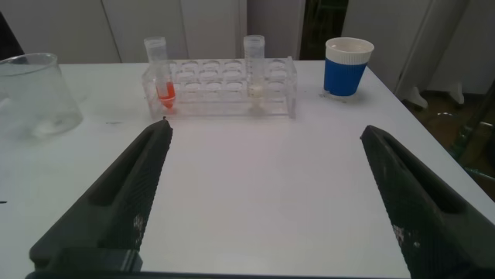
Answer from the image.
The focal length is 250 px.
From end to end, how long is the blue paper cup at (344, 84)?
10.6 centimetres.
